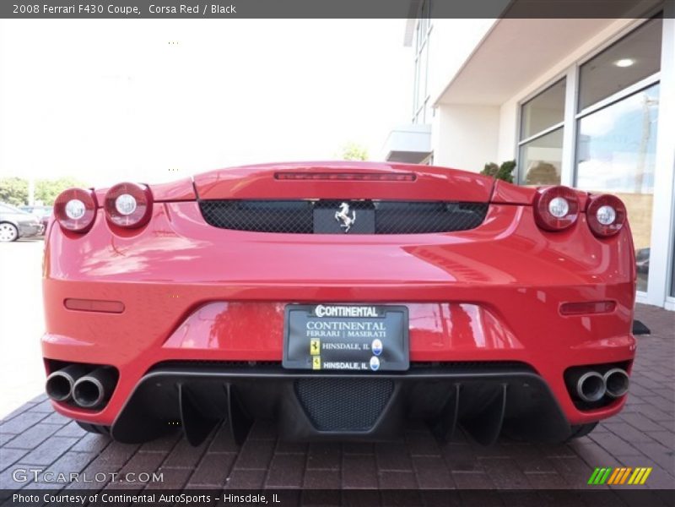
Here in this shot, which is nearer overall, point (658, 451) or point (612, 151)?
point (658, 451)

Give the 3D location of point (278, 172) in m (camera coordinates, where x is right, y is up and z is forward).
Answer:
(-0.21, 0.29, 1.71)

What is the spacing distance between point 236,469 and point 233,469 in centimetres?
1

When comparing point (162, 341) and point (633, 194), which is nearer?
point (162, 341)

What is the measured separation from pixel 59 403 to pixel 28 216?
66.8ft

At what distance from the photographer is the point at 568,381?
5.32 ft

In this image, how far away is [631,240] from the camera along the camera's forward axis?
1.76 metres

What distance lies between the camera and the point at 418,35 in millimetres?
19328

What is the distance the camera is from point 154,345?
4.97 ft

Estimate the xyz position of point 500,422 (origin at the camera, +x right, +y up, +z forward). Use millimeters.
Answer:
(549, -566, 1606)

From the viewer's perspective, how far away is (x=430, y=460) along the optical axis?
2.10 metres

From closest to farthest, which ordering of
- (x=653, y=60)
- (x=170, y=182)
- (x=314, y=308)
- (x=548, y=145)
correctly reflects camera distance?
(x=314, y=308) < (x=170, y=182) < (x=653, y=60) < (x=548, y=145)

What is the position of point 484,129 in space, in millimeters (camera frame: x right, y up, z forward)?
(4060, 3409, 13172)

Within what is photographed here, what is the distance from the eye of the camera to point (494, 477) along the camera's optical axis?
6.42 ft

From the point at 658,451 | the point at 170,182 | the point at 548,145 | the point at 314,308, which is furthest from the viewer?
the point at 548,145

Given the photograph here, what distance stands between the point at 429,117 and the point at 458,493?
15.8 metres

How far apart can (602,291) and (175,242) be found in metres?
1.46

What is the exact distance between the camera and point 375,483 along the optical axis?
6.18 ft

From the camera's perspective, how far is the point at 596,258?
1.68 metres

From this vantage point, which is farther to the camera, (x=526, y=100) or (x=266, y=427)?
(x=526, y=100)

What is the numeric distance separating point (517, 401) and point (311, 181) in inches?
40.6

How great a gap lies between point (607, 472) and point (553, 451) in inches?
9.1

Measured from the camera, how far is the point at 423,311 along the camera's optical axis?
1523 millimetres
